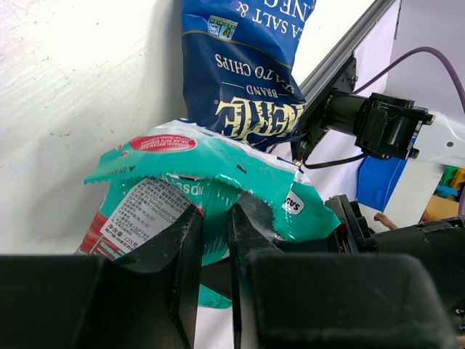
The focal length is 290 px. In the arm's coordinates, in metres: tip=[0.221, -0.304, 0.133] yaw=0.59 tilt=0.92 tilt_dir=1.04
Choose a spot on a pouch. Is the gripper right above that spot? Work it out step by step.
Pouch: pixel (211, 171)
Spot straight below the gripper: (105, 149)
Error right in the image ~ -0.010 m (measured parallel to the ground, though from here the point appears right of the landing spot)
Error up in the image ~ 0.031 m (measured parallel to the ground, though from here the point appears below the landing spot)
Image right, in the arm's axes = (cos(yaw), sin(yaw)) = (cos(0.59), sin(0.59)) = (0.831, 0.556)
Image up, in the arm's axes = (-sin(yaw), cos(yaw)) = (-0.556, 0.831)
Move = error right * image right + error up * image up = -0.010 * (0.831, 0.556) + 0.031 * (-0.556, 0.831) = (-0.026, 0.020) m
New position = tip + move = (0.221, -0.304) + (-0.026, 0.020) = (0.195, -0.284) m
Length of the move = sqrt((-0.026)**2 + 0.020**2) = 0.033 m
Lined up (within 0.02 m)? 0.033 >= 0.02, so no
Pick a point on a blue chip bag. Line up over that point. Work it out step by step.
Blue chip bag: pixel (243, 66)
Spot straight below the gripper: (105, 149)
Error right in the image ~ 0.105 m
Error up in the image ~ 0.050 m
Image right, in the arm's axes = (cos(yaw), sin(yaw)) = (cos(0.59), sin(0.59)) = (0.831, 0.556)
Image up, in the arm's axes = (-sin(yaw), cos(yaw)) = (-0.556, 0.831)
Move = error right * image right + error up * image up = 0.105 * (0.831, 0.556) + 0.050 * (-0.556, 0.831) = (0.059, 0.100) m
New position = tip + move = (0.221, -0.304) + (0.059, 0.100) = (0.280, -0.204) m
Length of the move = sqrt(0.059**2 + 0.100**2) = 0.116 m
Lined up before moving (within 0.02 m)? 0.116 >= 0.02, so no
